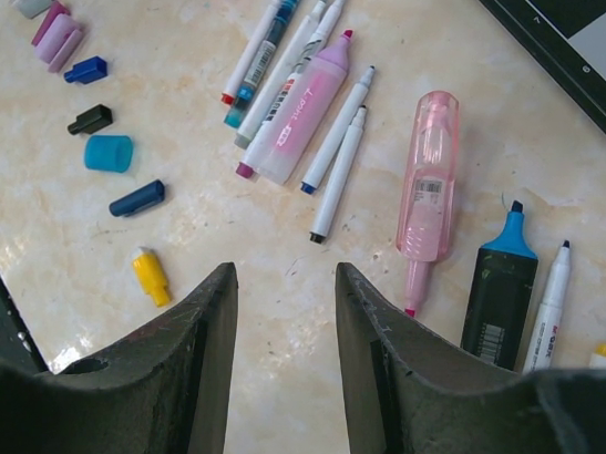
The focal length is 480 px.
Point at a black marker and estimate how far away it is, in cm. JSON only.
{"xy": [499, 307], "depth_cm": 22.8}
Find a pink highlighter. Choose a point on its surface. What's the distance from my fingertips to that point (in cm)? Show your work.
Where the fingertips would meet: at (286, 275), depth ≈ 14.9 cm
Pink highlighter: at (428, 177), depth ≈ 24.5 cm
Ahead = object depth - fingertip depth = 24.5 - 14.9 = 9.6 cm
Right of the fingertips ≈ 7.0 cm
Down from the fingertips ≈ -3.7 cm
Total distance = √(ahead² + right² + down²) = √(9.6² + 7.0² + (-3.7)²) = 12.4 cm
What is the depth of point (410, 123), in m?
0.275
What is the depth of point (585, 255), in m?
0.232
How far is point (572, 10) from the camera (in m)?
0.235
